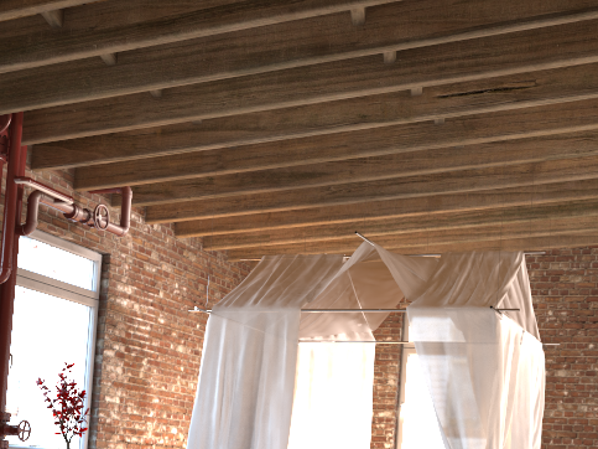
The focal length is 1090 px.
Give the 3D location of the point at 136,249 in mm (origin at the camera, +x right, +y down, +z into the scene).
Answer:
(-1472, 229, 9944)

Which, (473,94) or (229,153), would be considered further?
(229,153)

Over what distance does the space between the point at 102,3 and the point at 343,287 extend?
365 centimetres

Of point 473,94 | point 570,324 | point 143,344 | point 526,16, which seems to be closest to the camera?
point 526,16

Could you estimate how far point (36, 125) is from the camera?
785cm

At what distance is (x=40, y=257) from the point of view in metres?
8.72

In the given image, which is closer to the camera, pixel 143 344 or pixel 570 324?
pixel 143 344

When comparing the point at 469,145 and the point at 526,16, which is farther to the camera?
the point at 469,145

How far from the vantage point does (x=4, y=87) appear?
23.9ft

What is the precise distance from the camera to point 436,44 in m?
6.84

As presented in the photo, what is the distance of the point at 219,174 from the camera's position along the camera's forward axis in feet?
28.3

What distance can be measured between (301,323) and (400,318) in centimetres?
221

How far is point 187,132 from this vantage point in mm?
8050

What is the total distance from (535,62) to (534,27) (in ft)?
1.72

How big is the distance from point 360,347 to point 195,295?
2051mm

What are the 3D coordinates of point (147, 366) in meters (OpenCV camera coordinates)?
(-1.40, 1.30, 10.04)

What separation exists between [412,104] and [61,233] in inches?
123

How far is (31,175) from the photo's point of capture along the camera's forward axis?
336 inches

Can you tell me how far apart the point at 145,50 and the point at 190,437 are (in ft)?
9.47

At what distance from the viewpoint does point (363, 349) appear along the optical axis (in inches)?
383

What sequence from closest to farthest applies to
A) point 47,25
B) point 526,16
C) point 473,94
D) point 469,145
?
point 526,16
point 47,25
point 473,94
point 469,145

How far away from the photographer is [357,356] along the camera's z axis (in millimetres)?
9752

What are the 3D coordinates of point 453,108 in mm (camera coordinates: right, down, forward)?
(988, -727, 7328)
